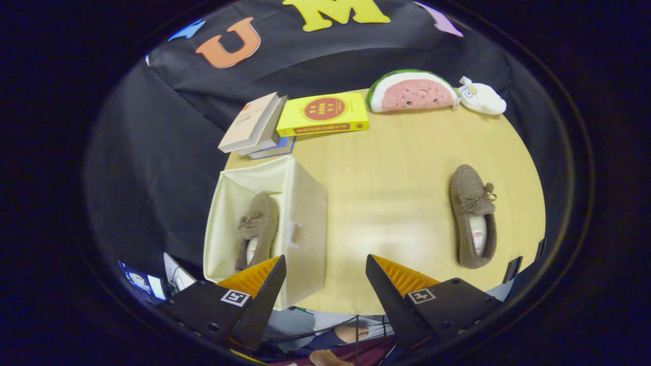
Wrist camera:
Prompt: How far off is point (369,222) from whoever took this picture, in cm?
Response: 31.6

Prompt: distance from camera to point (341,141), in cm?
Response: 44.8

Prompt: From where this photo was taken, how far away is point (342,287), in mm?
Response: 267

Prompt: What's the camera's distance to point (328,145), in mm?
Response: 456

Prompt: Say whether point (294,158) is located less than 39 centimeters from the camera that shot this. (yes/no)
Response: yes

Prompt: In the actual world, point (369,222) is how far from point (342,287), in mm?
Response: 168

